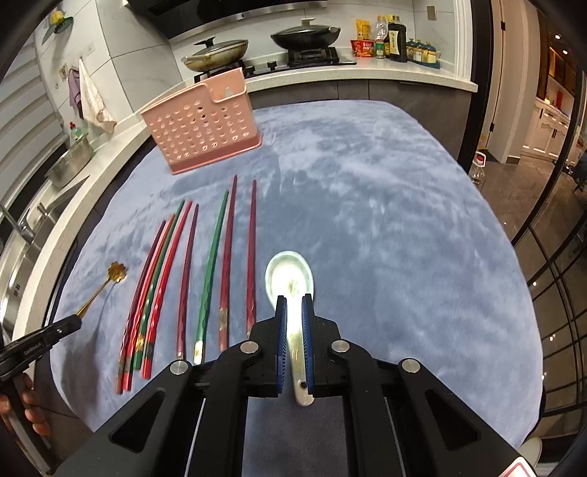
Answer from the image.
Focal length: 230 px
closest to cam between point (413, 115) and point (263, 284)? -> point (263, 284)
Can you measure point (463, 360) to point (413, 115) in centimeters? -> 94.3
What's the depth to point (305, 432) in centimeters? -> 12.0
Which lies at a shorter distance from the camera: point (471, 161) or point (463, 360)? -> point (463, 360)
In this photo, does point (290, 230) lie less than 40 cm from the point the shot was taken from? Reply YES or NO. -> YES
